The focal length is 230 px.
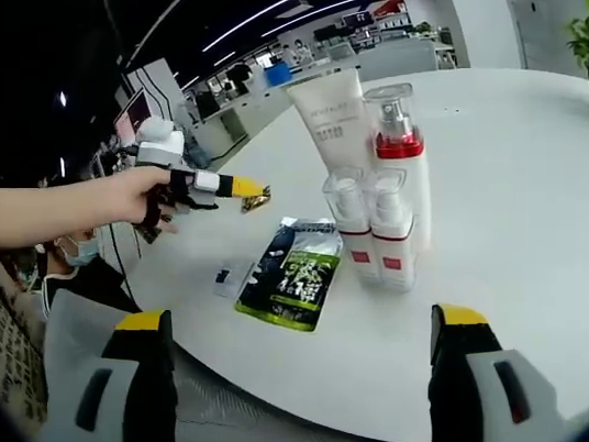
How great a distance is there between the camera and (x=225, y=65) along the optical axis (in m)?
4.17

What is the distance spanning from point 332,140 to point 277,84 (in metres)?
2.78

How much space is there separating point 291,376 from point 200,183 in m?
0.24

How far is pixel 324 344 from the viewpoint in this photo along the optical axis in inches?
7.46

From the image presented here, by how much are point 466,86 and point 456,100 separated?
0.16 metres

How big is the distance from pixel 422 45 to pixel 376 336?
123.4 centimetres

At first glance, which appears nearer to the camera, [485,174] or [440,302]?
[440,302]

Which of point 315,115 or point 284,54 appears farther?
point 284,54

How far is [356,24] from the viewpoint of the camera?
10.755 feet

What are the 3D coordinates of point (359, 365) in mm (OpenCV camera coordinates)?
(53, 122, 161)

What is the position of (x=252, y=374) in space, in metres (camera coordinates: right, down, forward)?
(-0.043, 0.153, 0.191)

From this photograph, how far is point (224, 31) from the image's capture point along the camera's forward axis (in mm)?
3439

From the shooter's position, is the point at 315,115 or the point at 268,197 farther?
the point at 268,197

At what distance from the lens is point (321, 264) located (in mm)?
260

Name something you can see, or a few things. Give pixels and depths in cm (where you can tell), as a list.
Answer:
- white pump bottle (399, 175): 13.5 cm
- tall white tube (332, 125): 17.1 cm
- small clear packet (226, 276)
- smooth white round tabletop (522, 220)
- flat glossy black-and-green sachet (289, 275): 26.5 cm

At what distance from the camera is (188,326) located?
272 mm

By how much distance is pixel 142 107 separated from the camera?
0.51 metres

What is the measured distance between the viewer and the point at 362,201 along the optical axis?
0.15 metres
